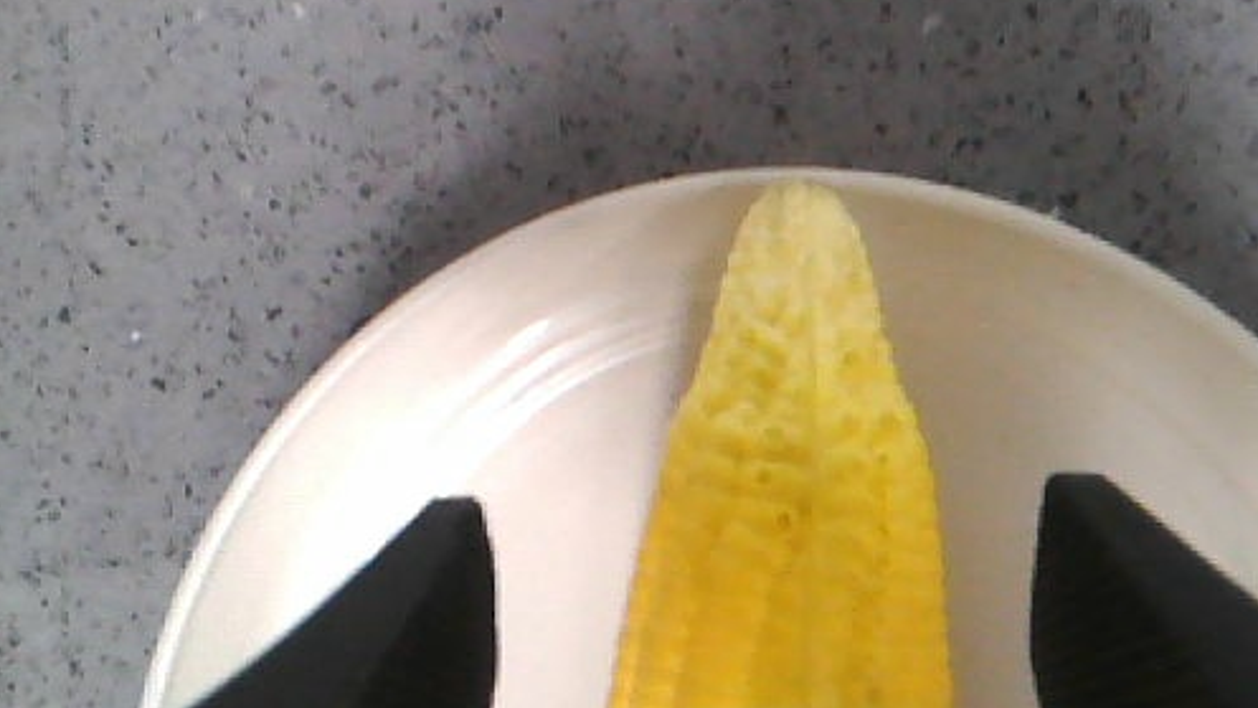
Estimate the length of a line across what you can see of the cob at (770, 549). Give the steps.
True size ≈ 3.6 cm
Endpoints: (642, 549), (939, 549)
Apparent size = 939 − 642 = 297 px
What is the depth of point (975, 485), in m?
0.17
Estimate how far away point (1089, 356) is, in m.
0.16
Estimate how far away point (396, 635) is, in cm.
8.8
